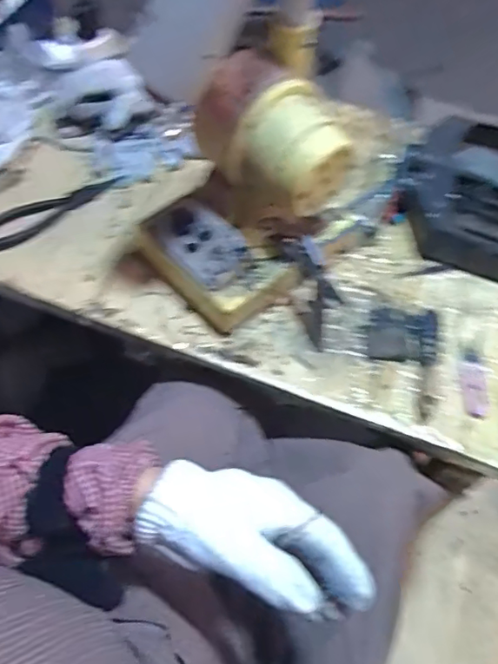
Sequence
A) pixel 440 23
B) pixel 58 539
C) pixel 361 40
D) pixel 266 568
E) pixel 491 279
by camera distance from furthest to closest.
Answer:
pixel 440 23
pixel 361 40
pixel 491 279
pixel 58 539
pixel 266 568

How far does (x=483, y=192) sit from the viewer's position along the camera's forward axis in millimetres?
729

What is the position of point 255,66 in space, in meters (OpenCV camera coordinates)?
(0.007, -0.260, 0.555)

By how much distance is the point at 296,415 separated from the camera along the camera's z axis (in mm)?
659

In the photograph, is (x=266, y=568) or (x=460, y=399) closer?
(x=266, y=568)

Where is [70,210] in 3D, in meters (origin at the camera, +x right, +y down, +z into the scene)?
(-0.231, -0.157, 0.734)

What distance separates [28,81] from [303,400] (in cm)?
59.2

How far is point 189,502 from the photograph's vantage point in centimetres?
34.1

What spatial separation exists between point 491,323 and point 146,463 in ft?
1.608

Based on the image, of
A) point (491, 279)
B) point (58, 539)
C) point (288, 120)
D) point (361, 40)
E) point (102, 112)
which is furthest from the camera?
point (361, 40)

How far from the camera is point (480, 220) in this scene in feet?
2.449

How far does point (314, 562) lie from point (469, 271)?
0.501m

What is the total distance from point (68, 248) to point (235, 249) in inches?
8.93

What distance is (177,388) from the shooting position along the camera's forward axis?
684 millimetres

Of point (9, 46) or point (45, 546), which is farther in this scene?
point (9, 46)

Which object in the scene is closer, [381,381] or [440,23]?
[381,381]

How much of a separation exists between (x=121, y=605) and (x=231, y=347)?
0.317 metres

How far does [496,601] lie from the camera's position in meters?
0.971

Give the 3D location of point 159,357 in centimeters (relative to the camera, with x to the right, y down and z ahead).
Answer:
(-10.8, 3.1, 67.6)

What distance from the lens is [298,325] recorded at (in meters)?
0.661

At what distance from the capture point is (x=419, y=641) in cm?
95.8

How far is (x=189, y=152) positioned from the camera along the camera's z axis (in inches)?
31.08

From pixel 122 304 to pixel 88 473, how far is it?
34.6cm
